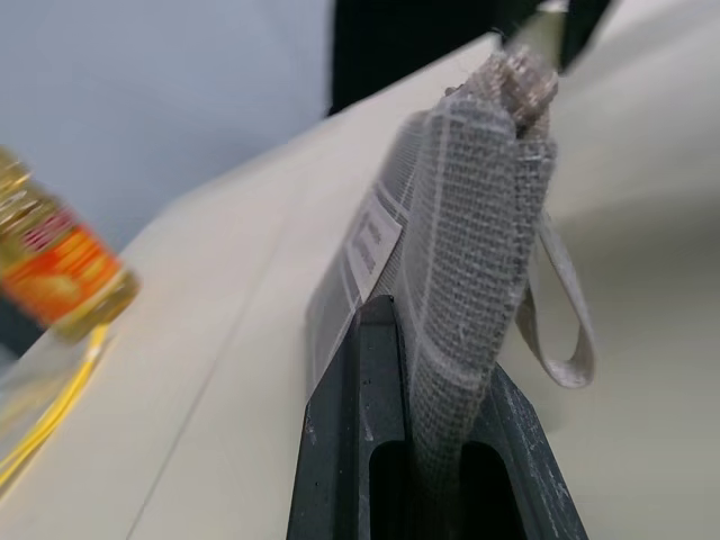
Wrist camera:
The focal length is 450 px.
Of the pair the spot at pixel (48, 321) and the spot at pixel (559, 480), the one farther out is the spot at pixel (48, 321).
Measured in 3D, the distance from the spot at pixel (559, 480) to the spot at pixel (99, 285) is 495 mm.
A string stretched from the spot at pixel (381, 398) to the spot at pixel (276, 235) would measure 352 mm.
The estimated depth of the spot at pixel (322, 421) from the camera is 63 mm.
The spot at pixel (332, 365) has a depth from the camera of 73 mm.
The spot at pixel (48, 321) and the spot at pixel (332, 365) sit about 487 mm from each other.
